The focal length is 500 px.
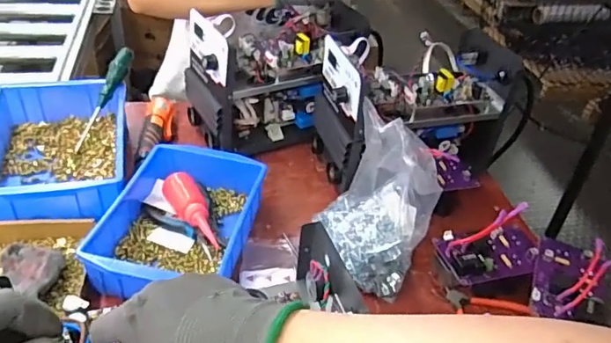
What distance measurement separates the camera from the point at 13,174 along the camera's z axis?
2.596ft

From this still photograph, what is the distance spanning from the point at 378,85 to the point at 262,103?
217 mm

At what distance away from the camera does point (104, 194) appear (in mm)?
697

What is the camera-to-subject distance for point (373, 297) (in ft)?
2.20

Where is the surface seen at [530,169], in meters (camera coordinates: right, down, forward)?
(1.150, -0.011, 2.569)

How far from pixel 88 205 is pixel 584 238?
2.10 metres

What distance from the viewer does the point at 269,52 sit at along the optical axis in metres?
0.84

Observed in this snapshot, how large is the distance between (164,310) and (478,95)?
0.65 metres

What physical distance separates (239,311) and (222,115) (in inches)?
21.12

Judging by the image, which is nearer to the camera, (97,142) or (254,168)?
(254,168)

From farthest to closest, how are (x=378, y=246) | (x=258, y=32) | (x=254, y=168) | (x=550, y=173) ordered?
(x=550, y=173) > (x=258, y=32) > (x=254, y=168) > (x=378, y=246)

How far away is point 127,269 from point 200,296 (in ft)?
1.02

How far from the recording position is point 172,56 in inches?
48.61

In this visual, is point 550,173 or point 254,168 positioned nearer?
point 254,168

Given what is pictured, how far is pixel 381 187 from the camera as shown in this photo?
2.405 feet

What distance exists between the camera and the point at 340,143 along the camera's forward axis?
0.78 metres

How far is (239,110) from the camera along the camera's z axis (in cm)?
86.2

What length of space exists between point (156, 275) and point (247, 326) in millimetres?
331

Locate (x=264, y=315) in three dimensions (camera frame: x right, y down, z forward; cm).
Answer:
(-2.5, 8.7, 30.3)

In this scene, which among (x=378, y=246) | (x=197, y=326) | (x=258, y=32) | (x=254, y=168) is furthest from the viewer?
(x=258, y=32)

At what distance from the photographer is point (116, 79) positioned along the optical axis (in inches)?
34.69

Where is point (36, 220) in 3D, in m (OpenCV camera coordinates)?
(-0.369, 0.067, 0.689)
